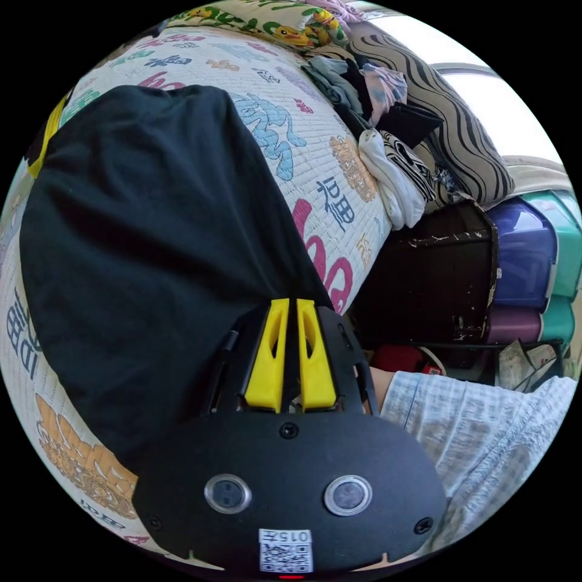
Please report the distance between the lens and the spot at (395, 300). Measure in centimeters. Number only.
69.9

Would the spot at (427, 290) be farther from the viewpoint than the spot at (309, 391)?
Yes

From this vantage point, how far off is the spot at (388, 264), in centimeters? Number only.
62.9

Work out whether the spot at (401, 265) or the spot at (287, 158) is the more distant one.
spot at (401, 265)

What's the depth to the spot at (281, 188), in centimeters? Number only.
17.1

What's the distance between the spot at (287, 158) and the spot at (281, 188), in centimeters? Number only.
5.2

